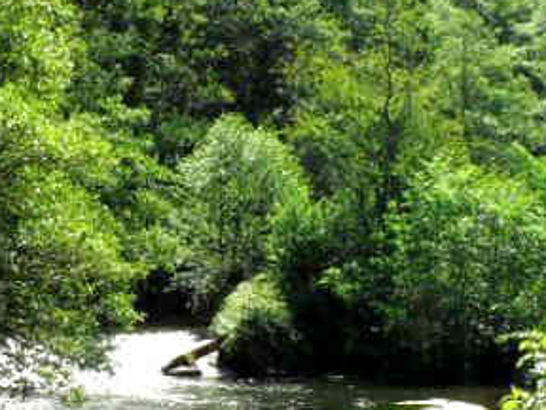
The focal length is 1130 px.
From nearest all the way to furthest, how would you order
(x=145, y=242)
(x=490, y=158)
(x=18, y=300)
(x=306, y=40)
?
(x=18, y=300) → (x=145, y=242) → (x=490, y=158) → (x=306, y=40)

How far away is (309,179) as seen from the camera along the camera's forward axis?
49190 mm

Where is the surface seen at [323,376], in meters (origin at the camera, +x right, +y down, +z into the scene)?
(1.41, 4.99, 33.65)

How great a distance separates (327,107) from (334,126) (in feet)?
7.62

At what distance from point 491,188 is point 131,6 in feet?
96.5

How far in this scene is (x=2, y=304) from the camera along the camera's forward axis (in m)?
17.5

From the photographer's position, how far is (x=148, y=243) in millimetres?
25896

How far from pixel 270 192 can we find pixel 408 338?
1268cm

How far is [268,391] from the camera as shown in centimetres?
2928

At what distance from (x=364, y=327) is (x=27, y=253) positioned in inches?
774

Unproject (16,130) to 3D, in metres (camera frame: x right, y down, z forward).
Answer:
(-3.97, -1.19, 17.38)

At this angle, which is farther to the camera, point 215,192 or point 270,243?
point 215,192

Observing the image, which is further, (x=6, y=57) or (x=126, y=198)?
(x=126, y=198)

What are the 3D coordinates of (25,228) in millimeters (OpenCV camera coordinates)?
(-3898, 363, 17688)

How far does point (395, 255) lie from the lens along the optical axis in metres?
36.2

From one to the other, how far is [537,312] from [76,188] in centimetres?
1779

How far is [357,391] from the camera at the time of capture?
29.9m

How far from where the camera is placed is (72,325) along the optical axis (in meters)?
18.5

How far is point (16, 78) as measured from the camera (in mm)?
19991

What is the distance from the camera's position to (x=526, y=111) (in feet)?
195

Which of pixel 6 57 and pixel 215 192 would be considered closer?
pixel 6 57

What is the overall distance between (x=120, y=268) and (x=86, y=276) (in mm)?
594

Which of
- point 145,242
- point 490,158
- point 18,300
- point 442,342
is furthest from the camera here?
point 490,158
